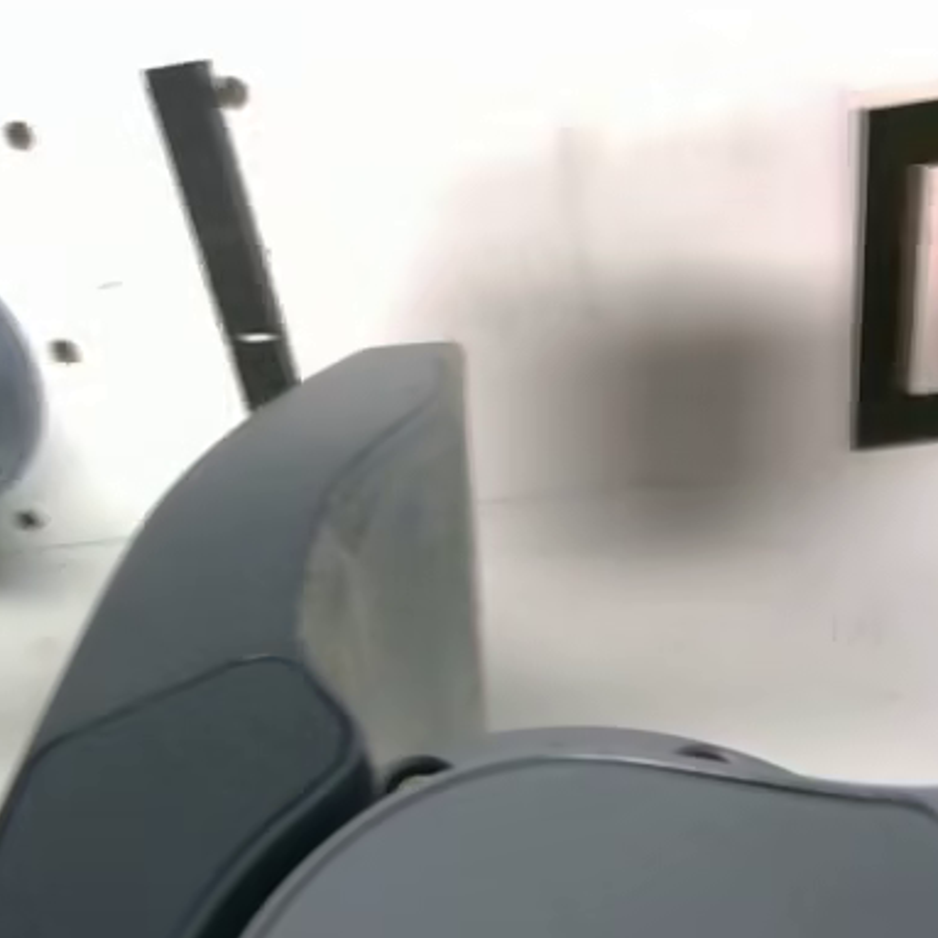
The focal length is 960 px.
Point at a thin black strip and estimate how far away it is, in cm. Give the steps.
Location: (199, 148)
Endpoints: (195, 242), (253, 224)
Apparent span = √((253 − 195)² + (242 − 224)²) = 61 px
Physical span ≈ 1.8 cm
Distance = focal length × physical span / apparent span = 960 × 1.8 / 61 = 28.3 cm
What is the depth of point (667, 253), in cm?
27.5
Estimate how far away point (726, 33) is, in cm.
24.7
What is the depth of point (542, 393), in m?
0.30
